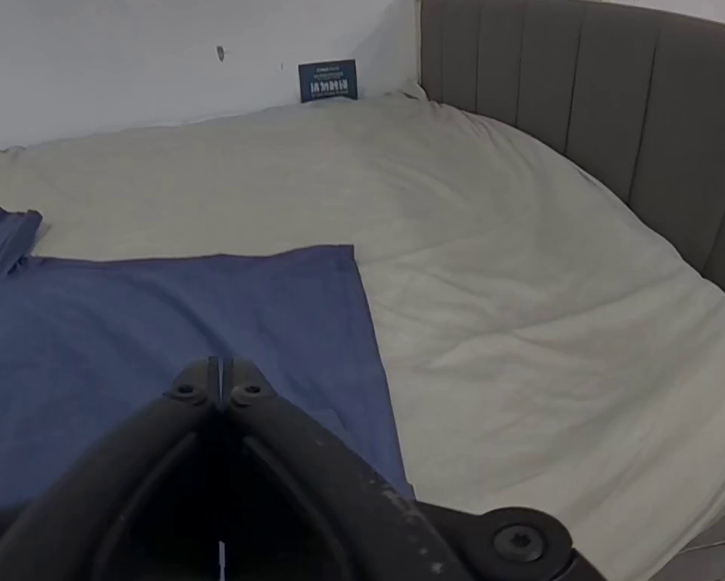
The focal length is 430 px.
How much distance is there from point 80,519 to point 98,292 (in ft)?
1.612

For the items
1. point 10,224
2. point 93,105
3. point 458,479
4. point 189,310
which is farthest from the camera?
point 93,105

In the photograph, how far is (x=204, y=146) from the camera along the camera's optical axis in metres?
0.858

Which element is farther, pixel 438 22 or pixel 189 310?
pixel 438 22

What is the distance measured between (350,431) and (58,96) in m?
1.202

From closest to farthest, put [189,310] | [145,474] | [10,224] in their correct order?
1. [145,474]
2. [189,310]
3. [10,224]

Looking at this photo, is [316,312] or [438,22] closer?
[316,312]

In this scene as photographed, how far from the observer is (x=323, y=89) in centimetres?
118.5

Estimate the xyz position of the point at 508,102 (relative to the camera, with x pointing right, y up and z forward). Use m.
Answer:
(0.318, 0.353, 0.808)

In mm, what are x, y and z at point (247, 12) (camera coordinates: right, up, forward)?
(-285, 757, 977)

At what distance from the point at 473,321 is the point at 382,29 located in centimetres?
104.3

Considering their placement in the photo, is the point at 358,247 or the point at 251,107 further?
the point at 251,107

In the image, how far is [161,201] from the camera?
0.648 metres

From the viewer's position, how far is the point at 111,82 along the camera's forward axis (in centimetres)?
95.2

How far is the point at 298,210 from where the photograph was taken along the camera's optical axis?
63.1 centimetres

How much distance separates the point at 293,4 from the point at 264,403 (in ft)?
4.042

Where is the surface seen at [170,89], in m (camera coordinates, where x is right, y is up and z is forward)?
(-0.530, 0.561, 1.028)

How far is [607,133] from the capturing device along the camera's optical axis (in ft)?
1.934

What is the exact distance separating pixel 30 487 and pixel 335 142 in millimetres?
792

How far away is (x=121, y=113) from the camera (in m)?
1.016

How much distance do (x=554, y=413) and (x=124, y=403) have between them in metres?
0.385

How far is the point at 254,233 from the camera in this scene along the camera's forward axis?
583mm

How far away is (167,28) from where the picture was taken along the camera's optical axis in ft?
3.031
